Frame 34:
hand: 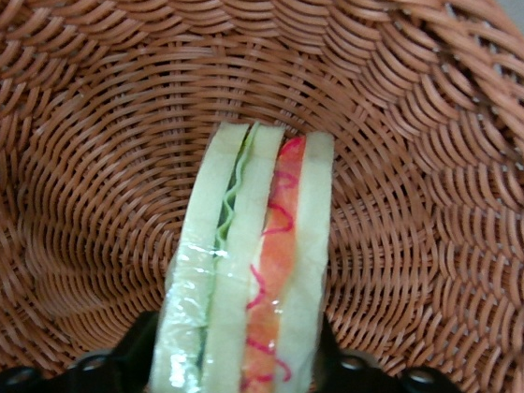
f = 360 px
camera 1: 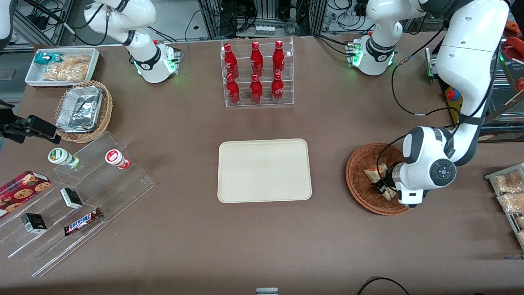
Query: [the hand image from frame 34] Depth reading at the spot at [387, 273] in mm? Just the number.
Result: 181
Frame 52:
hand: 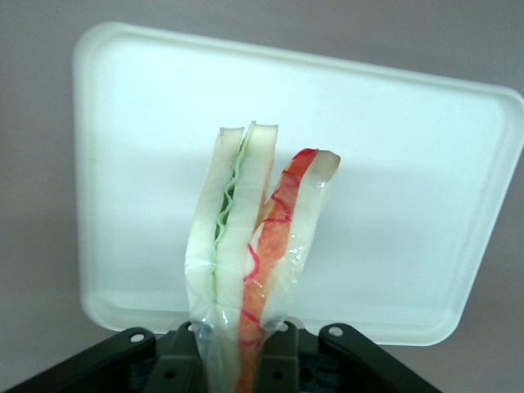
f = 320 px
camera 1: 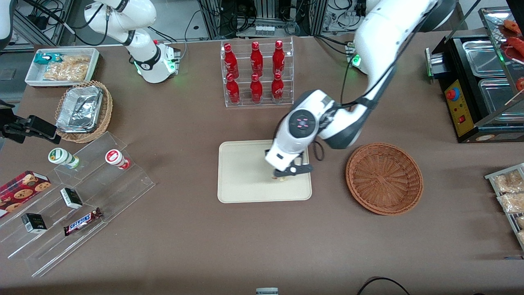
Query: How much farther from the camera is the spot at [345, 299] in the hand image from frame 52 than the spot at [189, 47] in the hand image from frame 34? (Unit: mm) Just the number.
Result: 168
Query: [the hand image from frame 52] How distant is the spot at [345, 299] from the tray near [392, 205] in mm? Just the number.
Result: 106
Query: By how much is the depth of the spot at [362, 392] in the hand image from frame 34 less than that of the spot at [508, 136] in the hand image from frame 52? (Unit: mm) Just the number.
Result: 192
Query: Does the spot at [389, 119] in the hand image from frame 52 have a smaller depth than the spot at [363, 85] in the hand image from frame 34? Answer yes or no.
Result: No.
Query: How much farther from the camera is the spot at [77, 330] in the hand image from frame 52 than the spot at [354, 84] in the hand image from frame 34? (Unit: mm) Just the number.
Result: 158
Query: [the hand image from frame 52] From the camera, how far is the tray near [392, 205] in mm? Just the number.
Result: 297
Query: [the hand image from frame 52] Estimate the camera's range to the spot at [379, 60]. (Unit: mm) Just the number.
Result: 262
